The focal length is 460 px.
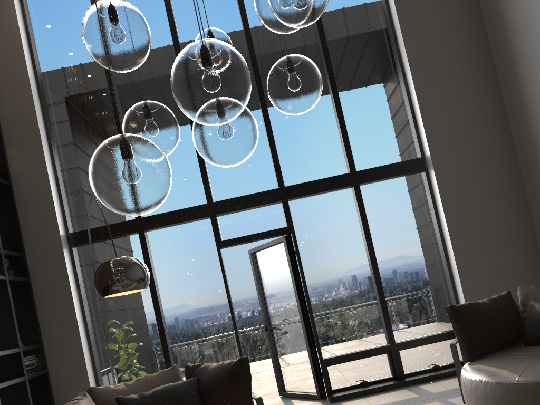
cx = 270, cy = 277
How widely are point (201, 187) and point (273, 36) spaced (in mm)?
2029

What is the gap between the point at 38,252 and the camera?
5.19 m

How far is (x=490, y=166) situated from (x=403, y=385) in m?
2.66

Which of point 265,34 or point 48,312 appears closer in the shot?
point 48,312

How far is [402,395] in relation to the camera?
4822 mm

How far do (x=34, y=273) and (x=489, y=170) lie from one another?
526 centimetres

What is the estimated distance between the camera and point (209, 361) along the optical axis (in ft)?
17.7

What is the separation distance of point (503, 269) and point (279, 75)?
14.0 ft

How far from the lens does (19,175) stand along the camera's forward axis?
5.23m

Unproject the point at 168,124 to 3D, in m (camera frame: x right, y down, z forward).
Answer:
(-0.41, -0.62, 1.88)

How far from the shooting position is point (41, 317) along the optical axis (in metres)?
5.16

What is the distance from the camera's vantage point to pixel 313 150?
551cm

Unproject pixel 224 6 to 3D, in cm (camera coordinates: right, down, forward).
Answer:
(-55, -329, 560)

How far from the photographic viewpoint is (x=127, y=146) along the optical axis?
1.27 meters

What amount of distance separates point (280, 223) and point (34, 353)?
3.13m

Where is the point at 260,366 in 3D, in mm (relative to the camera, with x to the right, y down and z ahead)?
(-195, 1770, 9221)

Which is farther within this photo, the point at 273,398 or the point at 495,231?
the point at 273,398

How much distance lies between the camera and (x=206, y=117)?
4.40ft

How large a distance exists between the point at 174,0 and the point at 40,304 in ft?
12.9

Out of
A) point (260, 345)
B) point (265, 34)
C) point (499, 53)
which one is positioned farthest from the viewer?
point (260, 345)

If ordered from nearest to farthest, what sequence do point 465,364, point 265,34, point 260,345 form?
1. point 465,364
2. point 265,34
3. point 260,345

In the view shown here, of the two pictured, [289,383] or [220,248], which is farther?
[289,383]

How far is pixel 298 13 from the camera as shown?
135cm
